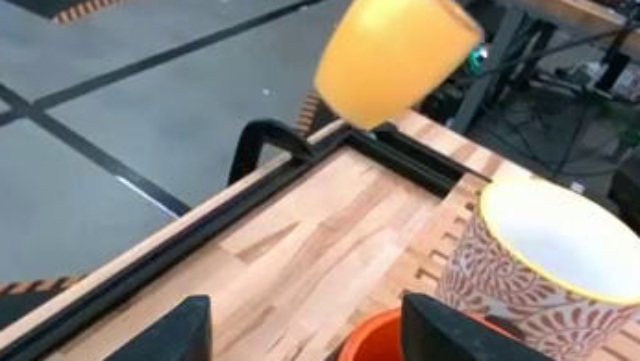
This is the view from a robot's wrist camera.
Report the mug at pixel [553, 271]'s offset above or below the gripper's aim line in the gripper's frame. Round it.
2 inches down
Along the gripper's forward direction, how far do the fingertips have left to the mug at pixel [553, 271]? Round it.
About 6 inches
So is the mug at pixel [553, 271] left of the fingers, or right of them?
Right
